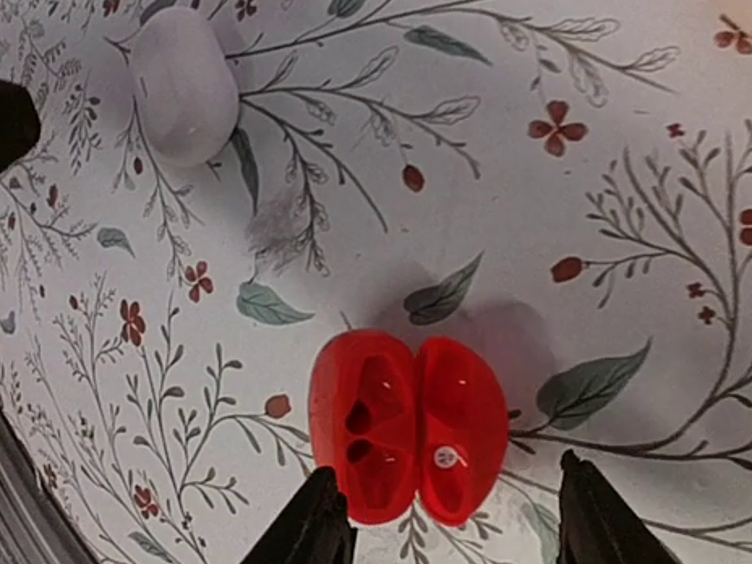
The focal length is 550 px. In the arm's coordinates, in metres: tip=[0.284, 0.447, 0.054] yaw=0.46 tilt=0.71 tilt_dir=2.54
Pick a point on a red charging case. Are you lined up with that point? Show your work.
Red charging case: pixel (407, 425)
Going straight down, the gripper lands at: (499, 449)
Gap right in the picture ≈ -0.021 m
Gap up in the picture ≈ 0.006 m
Picture right, in the arm's axes = (cos(yaw), sin(yaw)) = (cos(0.46), sin(0.46)) = (0.896, 0.444)
Picture up, in the arm's axes = (-sin(yaw), cos(yaw)) = (-0.444, 0.896)
Move = gap right * picture right + gap up * picture up = -0.021 * (0.896, 0.444) + 0.006 * (-0.444, 0.896) = (-0.021, -0.004) m
Goal = tip + move = (0.284, 0.447) + (-0.021, -0.004) = (0.263, 0.443) m
Distance to move = sqrt((-0.021)^2 + (-0.004)^2) = 0.021 m
Lined up (within 0.02 m)? 0.021 >= 0.02, so no
